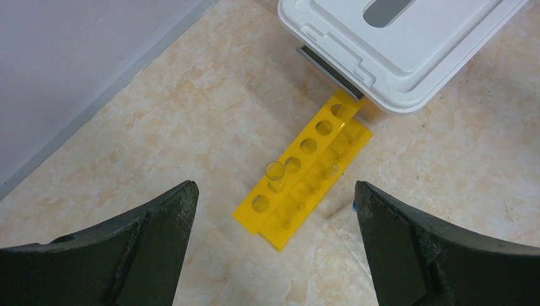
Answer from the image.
Laterally, the white lid located at x=398, y=60 lies away from the gripper tips by 136 mm right.
Along the tool axis, the white lid located at x=398, y=60 sits beyond the tool tip by 192 mm.
